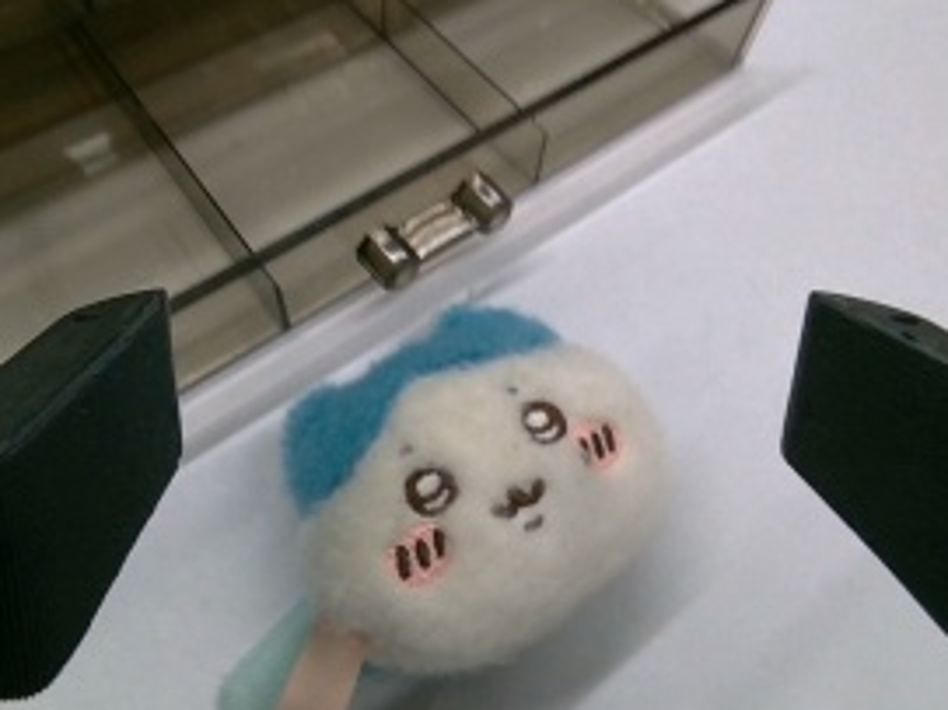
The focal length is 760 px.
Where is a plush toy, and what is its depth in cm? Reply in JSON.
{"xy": [477, 463], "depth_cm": 11.4}
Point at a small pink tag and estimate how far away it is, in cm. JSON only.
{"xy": [327, 666], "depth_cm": 11.4}
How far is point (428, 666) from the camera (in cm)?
11.1
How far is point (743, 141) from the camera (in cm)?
19.7
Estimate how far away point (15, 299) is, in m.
0.169
